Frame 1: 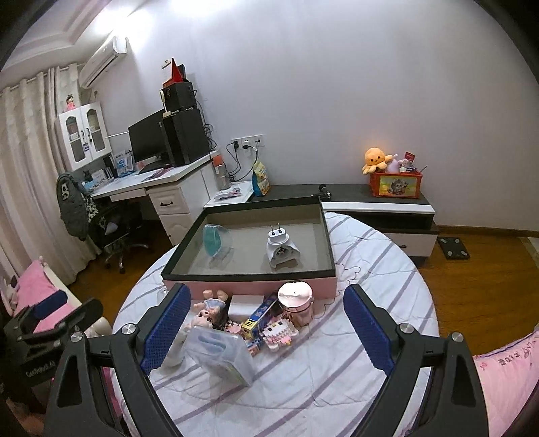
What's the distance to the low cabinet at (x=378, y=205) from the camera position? roughly 105.5 cm
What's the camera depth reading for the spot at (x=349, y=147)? roughly 122.1 cm
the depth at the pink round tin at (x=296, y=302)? roughly 24.2 cm
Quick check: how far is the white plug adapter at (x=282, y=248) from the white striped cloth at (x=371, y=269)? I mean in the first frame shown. roughly 15.8 cm
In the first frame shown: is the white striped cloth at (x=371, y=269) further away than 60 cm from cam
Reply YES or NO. NO
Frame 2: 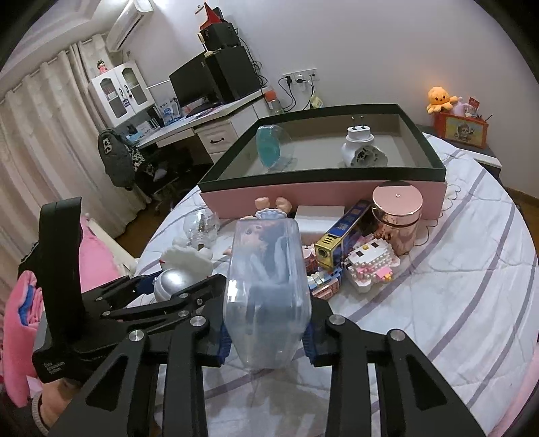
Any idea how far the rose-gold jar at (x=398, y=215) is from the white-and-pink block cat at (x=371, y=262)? roughly 4.1 cm
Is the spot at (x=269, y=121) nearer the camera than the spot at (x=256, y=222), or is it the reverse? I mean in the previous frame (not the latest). the spot at (x=256, y=222)
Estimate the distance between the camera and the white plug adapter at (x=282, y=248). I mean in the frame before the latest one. roughly 35.4 cm
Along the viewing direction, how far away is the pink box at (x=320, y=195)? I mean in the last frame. roughly 19.8 cm
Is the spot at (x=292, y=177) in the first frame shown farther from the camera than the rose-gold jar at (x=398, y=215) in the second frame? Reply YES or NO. YES
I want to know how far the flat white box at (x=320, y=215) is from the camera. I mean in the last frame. roughly 19.7 cm
